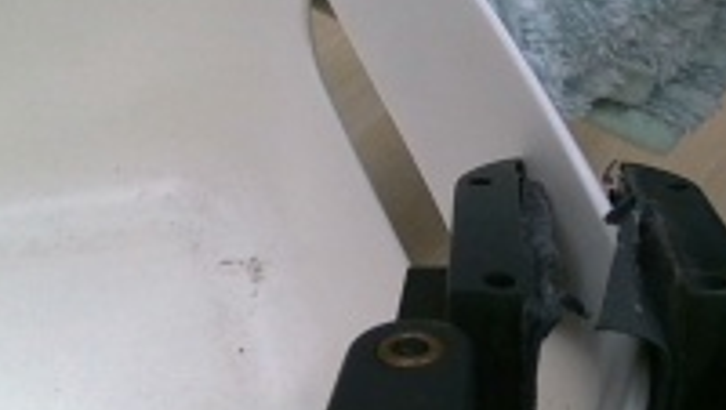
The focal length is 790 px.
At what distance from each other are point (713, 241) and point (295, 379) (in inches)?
6.55

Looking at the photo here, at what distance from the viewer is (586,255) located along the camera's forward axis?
3.81 inches

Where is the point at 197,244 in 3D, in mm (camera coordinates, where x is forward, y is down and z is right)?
(256, 12, -49)

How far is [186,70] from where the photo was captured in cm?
24.9

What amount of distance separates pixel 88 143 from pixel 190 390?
83 millimetres

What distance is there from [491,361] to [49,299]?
195 mm

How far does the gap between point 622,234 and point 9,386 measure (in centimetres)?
19.0

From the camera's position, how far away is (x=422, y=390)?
2.61 inches

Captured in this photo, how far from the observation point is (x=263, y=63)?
238 mm

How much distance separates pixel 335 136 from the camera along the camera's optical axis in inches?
8.95

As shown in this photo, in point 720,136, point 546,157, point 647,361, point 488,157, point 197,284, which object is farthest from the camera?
point 720,136

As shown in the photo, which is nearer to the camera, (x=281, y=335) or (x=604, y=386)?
(x=604, y=386)

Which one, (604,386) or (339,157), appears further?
(339,157)

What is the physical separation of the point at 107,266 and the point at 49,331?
24 mm

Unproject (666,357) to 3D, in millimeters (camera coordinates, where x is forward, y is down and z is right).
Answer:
(76, 15, 31)

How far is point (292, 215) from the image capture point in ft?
0.82

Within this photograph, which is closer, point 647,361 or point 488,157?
point 647,361

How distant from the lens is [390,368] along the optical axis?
0.07 m

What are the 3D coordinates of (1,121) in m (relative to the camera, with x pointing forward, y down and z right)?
(0.251, -0.025, -0.103)

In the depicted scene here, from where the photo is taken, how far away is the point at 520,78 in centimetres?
11.0

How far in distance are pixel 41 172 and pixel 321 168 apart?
0.09 meters

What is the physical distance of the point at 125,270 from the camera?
25.0 cm

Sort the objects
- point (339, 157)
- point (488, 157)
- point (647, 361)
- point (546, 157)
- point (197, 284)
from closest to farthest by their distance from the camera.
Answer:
point (647, 361)
point (546, 157)
point (488, 157)
point (339, 157)
point (197, 284)
